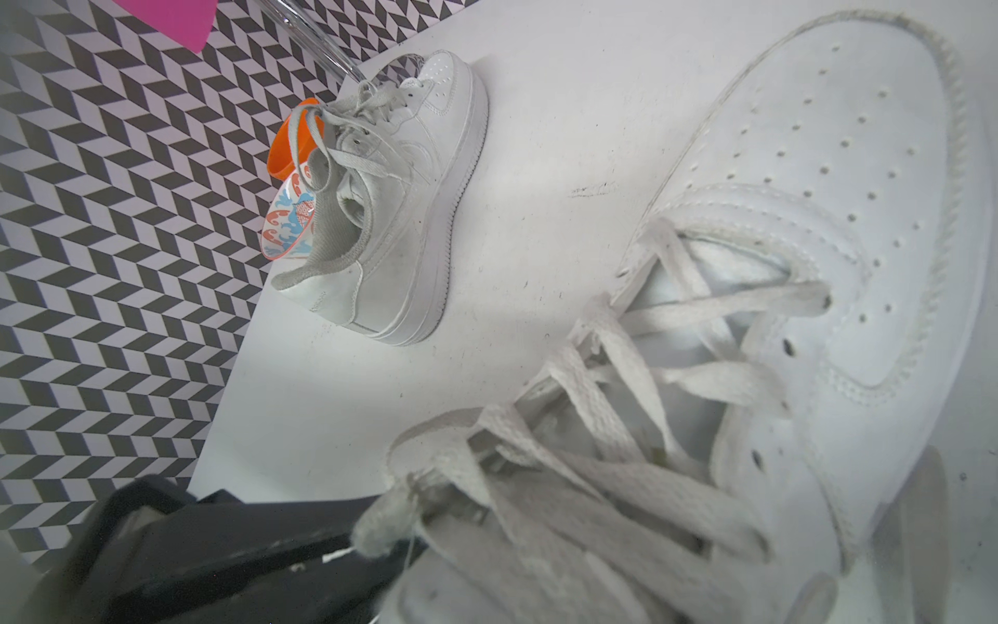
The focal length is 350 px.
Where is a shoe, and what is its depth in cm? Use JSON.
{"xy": [393, 161], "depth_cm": 25.6}
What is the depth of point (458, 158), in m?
0.31
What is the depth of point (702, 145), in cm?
12.9
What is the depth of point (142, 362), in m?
0.49
